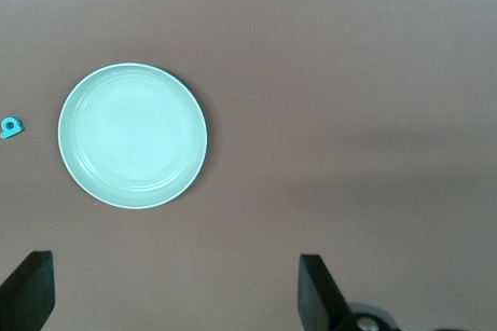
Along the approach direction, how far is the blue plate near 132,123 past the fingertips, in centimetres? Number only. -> 41.1
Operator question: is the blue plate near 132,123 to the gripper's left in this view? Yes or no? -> yes
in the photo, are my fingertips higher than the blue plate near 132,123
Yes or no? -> no
